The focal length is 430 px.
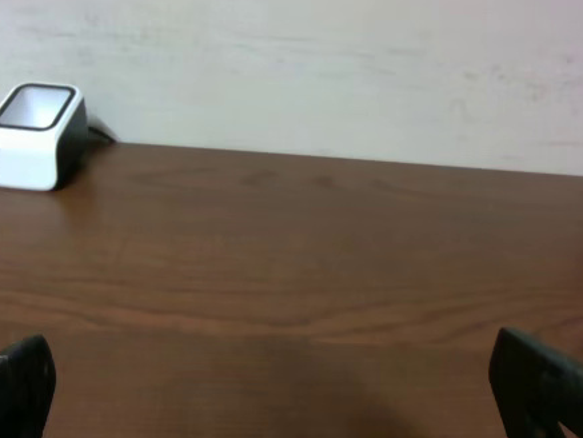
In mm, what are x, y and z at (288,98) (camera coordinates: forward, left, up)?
(563, 5, 157)

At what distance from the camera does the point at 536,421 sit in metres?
0.09

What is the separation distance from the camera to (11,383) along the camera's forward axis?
0.07 meters

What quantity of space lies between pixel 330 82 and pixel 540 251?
12.13 inches

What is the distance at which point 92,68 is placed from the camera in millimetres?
528

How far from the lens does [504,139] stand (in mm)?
609

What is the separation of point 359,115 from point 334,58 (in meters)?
0.08

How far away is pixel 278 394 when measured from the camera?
0.891 feet

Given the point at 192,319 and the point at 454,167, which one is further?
the point at 454,167

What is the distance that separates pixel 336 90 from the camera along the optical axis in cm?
56.1

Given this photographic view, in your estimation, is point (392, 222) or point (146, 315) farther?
point (392, 222)

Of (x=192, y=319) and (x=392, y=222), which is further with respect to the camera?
(x=392, y=222)

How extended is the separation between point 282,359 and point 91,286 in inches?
6.43

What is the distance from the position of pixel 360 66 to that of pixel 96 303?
1.363 feet

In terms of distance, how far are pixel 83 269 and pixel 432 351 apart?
28.2cm

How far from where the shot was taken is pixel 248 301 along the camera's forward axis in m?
0.34

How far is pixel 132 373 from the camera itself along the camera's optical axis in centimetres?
27.2

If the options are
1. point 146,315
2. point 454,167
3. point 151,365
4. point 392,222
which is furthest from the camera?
point 454,167

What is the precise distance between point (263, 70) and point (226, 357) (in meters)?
0.38

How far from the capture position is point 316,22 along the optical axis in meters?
0.52

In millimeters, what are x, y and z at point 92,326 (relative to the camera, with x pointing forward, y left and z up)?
(300, 142, -77)

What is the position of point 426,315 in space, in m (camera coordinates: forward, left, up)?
(0.351, -0.106, -0.077)

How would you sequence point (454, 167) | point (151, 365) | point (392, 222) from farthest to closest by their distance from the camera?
1. point (454, 167)
2. point (392, 222)
3. point (151, 365)
